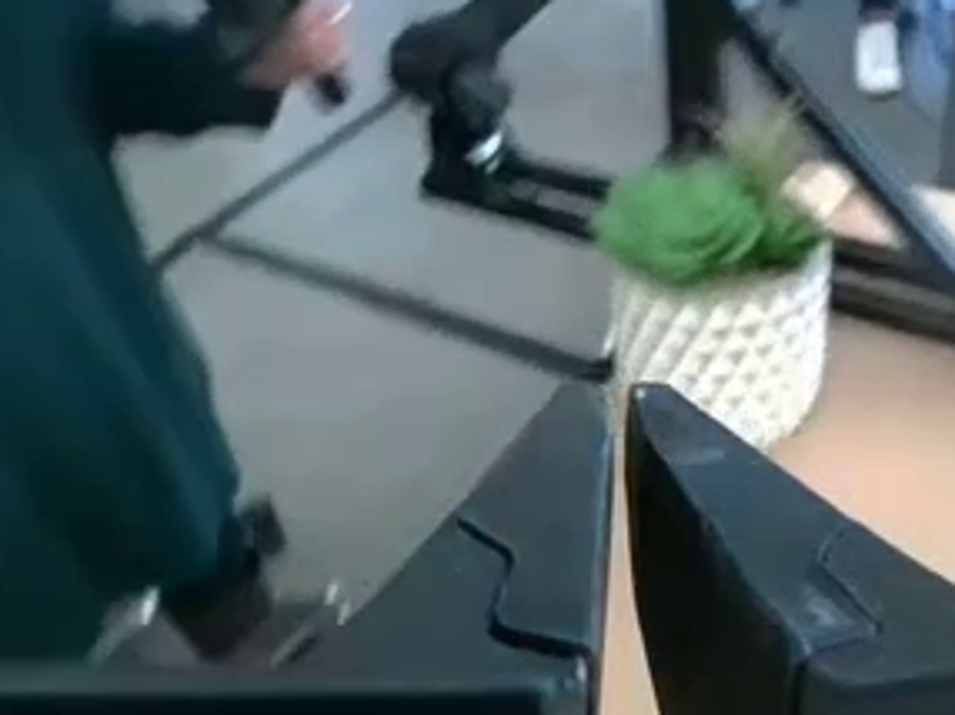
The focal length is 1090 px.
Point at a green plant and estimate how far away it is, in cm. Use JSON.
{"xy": [706, 225], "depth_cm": 63.8}
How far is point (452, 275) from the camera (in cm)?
265.7
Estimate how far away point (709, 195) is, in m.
0.650
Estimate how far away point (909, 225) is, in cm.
72.7
